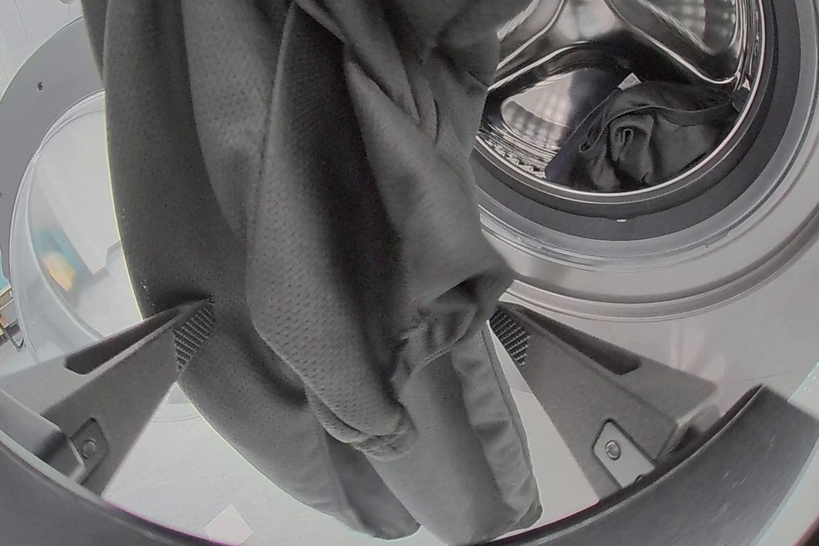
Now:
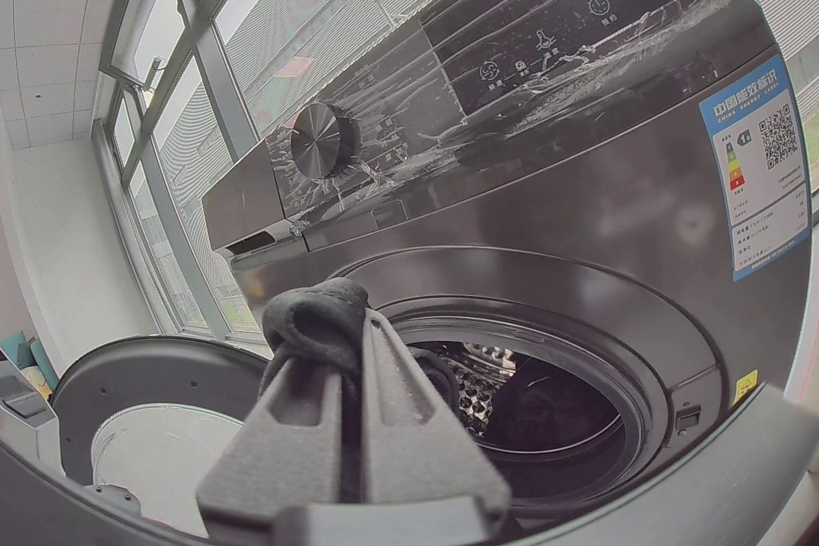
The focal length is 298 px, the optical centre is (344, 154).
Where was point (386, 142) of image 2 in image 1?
out of view
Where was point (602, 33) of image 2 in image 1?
out of view
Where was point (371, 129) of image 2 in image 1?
out of view
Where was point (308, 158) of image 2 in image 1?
out of view
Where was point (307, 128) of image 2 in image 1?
out of view
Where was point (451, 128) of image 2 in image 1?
out of view
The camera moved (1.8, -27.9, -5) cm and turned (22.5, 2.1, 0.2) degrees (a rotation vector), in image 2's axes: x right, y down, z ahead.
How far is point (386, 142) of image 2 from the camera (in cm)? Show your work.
Same point in image 1: out of view, so can't triangulate
Estimated depth: about 19.9 cm
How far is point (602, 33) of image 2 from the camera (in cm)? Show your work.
Same point in image 1: out of view, so can't triangulate
Estimated depth: about 10.6 cm
